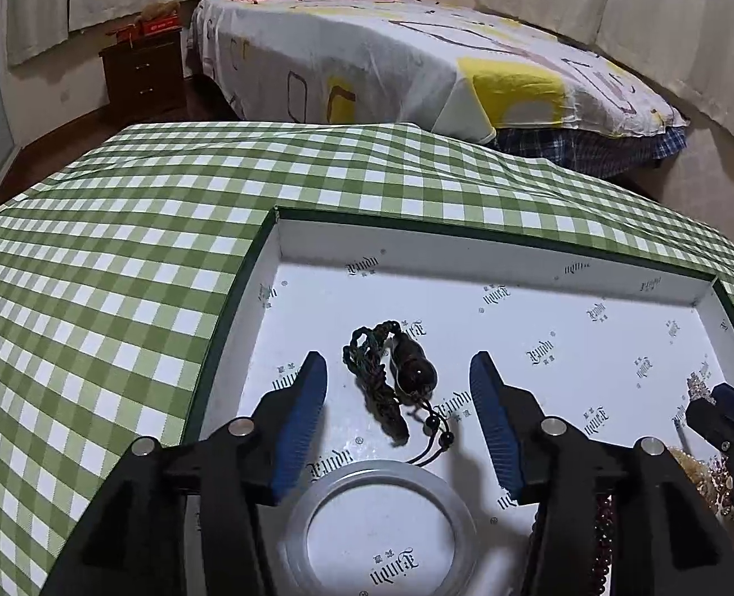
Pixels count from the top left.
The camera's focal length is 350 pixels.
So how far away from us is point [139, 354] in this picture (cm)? 14.8 cm
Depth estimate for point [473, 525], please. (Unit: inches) 4.2 in
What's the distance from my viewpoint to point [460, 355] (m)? 0.161 m
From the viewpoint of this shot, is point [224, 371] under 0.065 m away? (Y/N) N
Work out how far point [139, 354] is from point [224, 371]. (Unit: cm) 6.4 cm
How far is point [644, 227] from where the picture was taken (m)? 0.291 m
